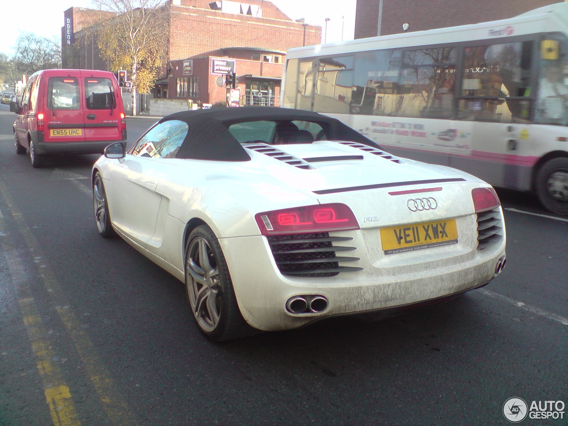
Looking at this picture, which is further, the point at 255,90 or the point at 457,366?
the point at 255,90

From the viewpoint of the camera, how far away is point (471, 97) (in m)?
9.13

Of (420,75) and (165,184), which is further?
(420,75)

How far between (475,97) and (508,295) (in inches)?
223

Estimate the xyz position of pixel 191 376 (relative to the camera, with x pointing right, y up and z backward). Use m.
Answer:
(-0.48, -0.85, -2.92)

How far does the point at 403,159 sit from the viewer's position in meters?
3.92

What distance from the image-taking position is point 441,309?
3.87 meters

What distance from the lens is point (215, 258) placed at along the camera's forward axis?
308cm

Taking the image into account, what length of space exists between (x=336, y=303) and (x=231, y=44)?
209 ft

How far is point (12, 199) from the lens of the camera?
8.22 metres

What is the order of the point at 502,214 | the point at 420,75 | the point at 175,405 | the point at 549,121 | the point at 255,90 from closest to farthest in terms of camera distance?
1. the point at 175,405
2. the point at 502,214
3. the point at 549,121
4. the point at 420,75
5. the point at 255,90

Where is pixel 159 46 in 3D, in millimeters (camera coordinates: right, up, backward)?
(-11223, 15023, -50594)

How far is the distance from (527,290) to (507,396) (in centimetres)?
182

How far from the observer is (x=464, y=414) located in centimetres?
257

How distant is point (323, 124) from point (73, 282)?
2411mm

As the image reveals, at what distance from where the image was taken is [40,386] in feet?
9.27

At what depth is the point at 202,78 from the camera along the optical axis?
50.2 meters

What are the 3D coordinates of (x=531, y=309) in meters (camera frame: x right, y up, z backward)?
(1.73, -0.67, -3.91)

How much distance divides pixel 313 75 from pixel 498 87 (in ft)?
17.0

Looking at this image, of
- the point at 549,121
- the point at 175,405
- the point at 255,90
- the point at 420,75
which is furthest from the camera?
the point at 255,90

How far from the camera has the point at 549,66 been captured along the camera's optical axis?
26.2 ft

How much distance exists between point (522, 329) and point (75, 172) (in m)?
9.83
